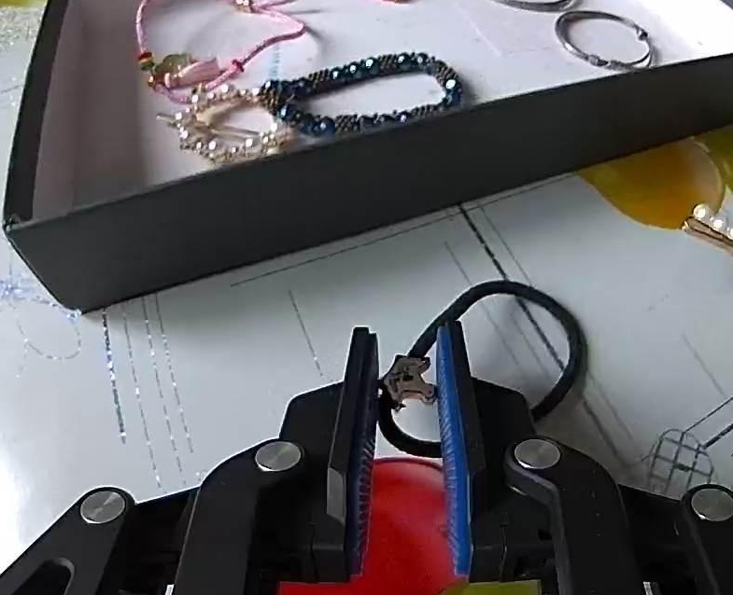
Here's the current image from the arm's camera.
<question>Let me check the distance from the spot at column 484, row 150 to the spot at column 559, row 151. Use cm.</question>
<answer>3.1 centimeters</answer>
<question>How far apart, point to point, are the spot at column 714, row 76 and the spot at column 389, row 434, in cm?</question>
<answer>16.2 centimeters</answer>
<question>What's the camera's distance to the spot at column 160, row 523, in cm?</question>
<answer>7.8 centimeters</answer>
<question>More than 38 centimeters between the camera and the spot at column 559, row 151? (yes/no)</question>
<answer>No</answer>
